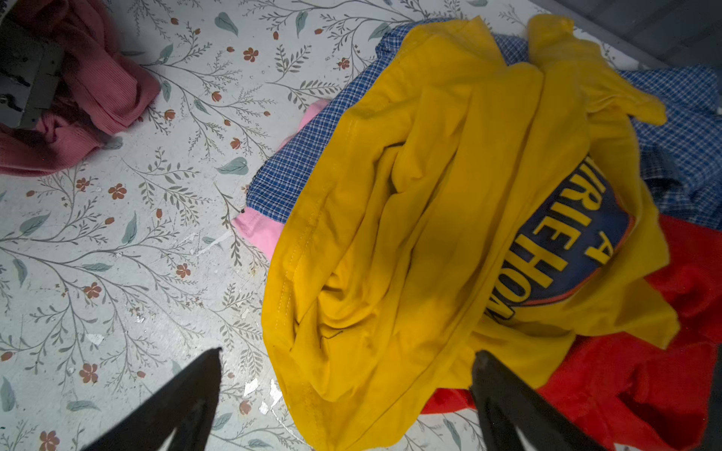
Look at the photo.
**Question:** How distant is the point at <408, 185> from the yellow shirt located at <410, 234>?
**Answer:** 0.033 m

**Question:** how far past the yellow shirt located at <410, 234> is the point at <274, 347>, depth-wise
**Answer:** 0.041 m

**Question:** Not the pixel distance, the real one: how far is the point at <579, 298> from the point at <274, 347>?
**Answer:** 0.228 m

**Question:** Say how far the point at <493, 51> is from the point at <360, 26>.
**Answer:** 0.154 m

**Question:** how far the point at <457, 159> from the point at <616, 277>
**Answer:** 0.116 m

